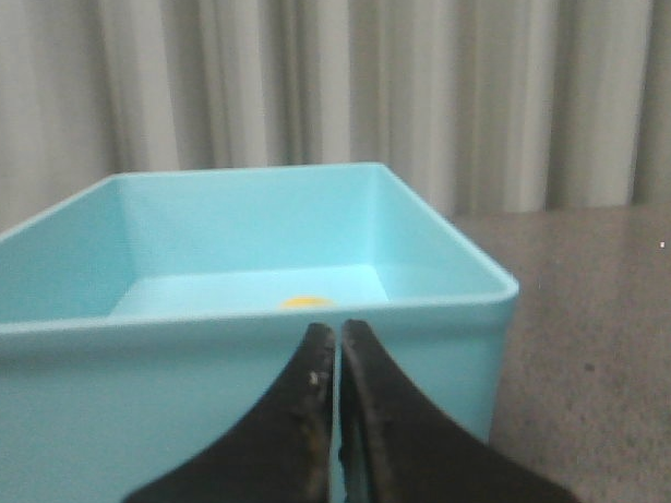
From the viewpoint of this photo, the surface at (450,97) is 66cm away.
From the viewpoint of this photo, the surface at (128,203) is 47cm away.
From the viewpoint of this photo, the surface at (504,141) is 70cm away.
